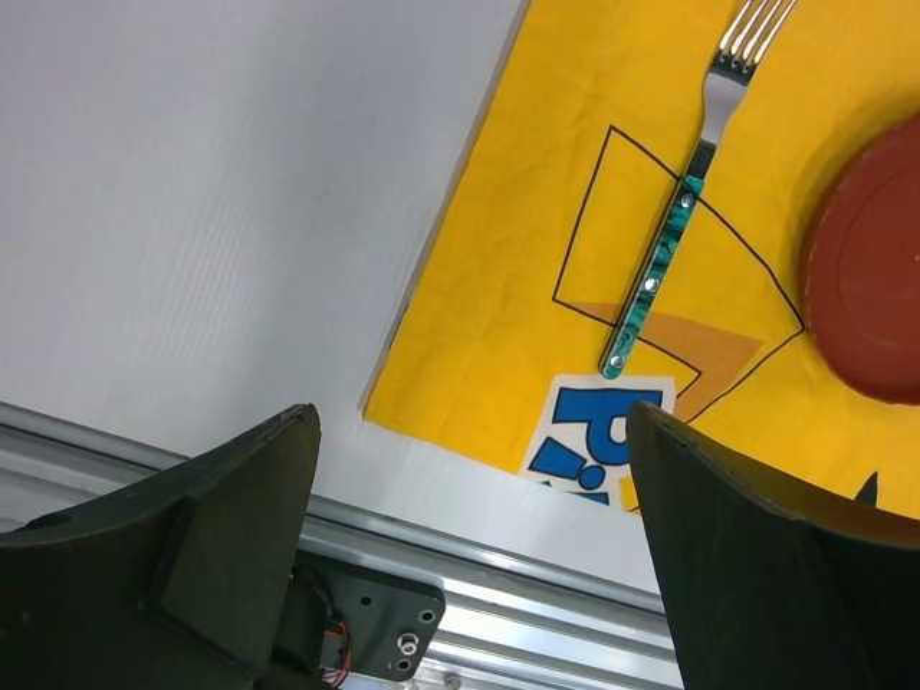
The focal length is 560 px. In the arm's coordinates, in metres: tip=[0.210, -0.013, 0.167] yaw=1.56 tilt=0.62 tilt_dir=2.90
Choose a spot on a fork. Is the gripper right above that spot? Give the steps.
Fork: at (749, 36)
Spot straight below the gripper: (428, 306)
Error right in the picture ~ 0.162 m
Error up in the picture ~ 0.132 m
Picture right, in the arm's axes = (cos(yaw), sin(yaw)) = (cos(1.56), sin(1.56)) = (0.011, 1.000)
Picture up, in the arm's axes = (-sin(yaw), cos(yaw)) = (-1.000, 0.011)
Move = error right * picture right + error up * picture up = 0.162 * (0.011, 1.000) + 0.132 * (-1.000, 0.011) = (-0.130, 0.163) m
Target = tip + move = (0.210, -0.013) + (-0.130, 0.163) = (0.080, 0.150) m
Length of the move = sqrt((-0.130)**2 + 0.163**2) = 0.208 m
Lined up (within 0.02 m)? 0.208 >= 0.02, so no
